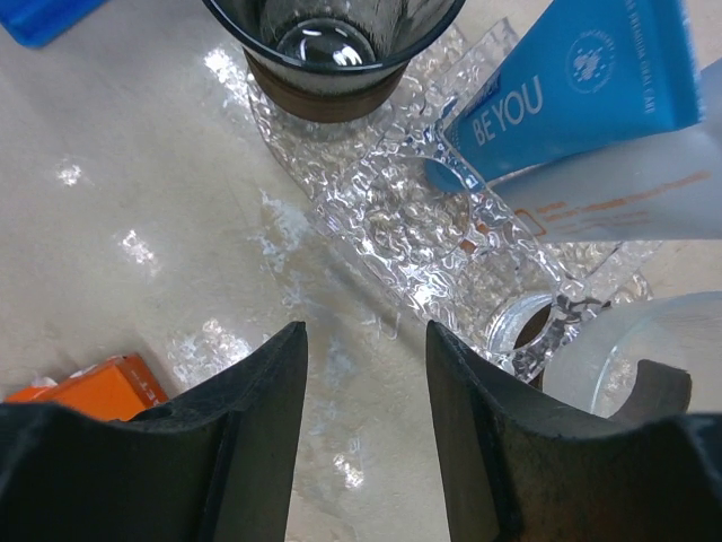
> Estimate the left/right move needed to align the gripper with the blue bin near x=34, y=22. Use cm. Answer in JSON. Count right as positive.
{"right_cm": -15.2}
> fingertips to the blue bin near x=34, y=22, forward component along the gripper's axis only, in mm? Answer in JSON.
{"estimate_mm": 135}
